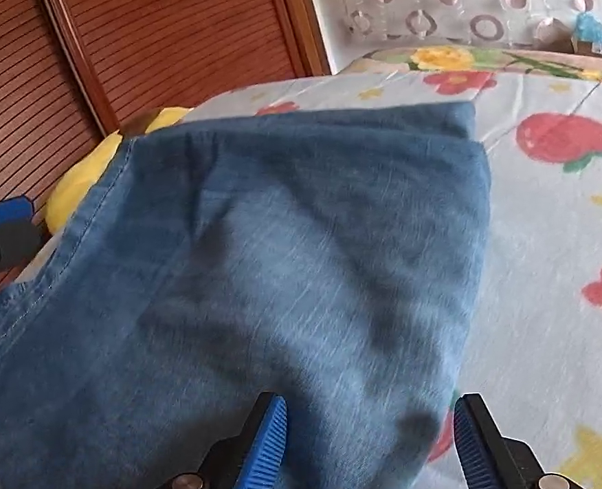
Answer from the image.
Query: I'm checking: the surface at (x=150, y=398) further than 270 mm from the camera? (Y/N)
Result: N
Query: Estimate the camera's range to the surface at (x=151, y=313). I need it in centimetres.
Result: 18.1 cm
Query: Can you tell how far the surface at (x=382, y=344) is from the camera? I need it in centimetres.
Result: 13.3 cm
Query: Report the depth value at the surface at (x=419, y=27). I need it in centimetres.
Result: 186.9 cm
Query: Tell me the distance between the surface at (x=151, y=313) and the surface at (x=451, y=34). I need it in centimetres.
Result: 206.7 cm
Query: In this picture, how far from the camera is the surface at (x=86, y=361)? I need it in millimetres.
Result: 174 mm
